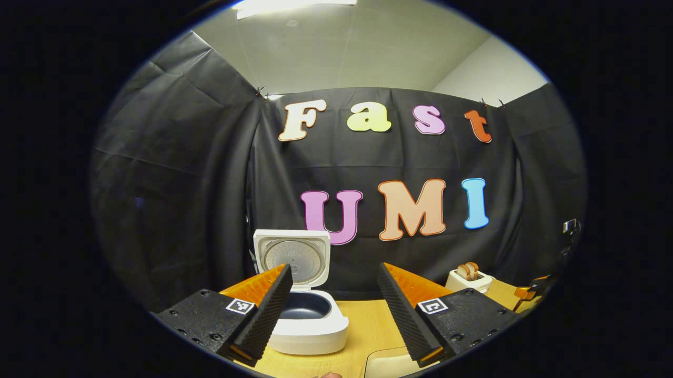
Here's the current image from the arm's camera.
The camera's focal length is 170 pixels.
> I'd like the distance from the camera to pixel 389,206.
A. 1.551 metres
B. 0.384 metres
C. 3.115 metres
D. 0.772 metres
D. 0.772 metres
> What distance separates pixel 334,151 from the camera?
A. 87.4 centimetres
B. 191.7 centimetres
A. 87.4 centimetres
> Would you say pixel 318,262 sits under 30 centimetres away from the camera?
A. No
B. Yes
A. No
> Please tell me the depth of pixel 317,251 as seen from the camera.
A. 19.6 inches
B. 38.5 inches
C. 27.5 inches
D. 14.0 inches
A. 19.6 inches
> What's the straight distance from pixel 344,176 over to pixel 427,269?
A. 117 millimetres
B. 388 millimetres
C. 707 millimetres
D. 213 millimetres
C. 707 millimetres
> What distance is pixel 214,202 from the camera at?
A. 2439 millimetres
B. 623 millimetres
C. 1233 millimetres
B. 623 millimetres
